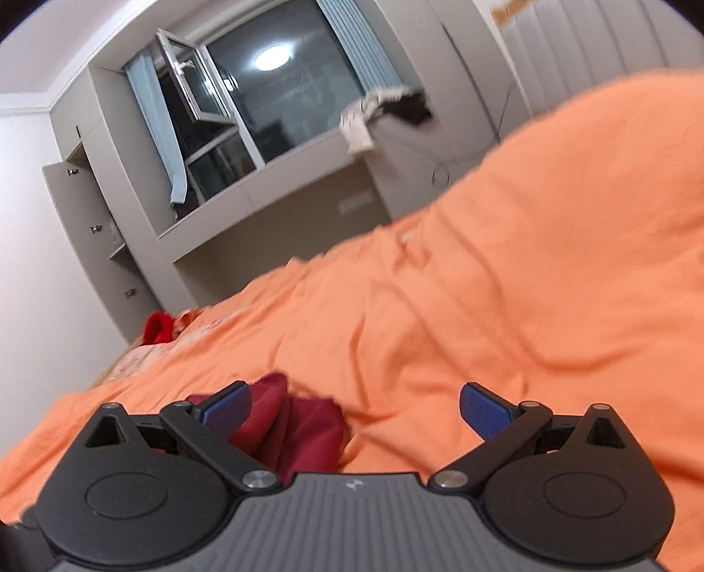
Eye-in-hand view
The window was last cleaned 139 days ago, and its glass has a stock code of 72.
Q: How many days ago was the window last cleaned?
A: The window was last cleaned 139 days ago.
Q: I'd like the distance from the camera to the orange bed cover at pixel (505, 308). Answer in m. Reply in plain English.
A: By my estimate, the orange bed cover at pixel (505, 308) is 0.287 metres from the camera.
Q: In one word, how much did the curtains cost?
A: Unknown
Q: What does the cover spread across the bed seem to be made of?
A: Soft woven fabric
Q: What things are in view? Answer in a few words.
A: Bed cover, dark red cloth, window, curtains, cupboards, gripper
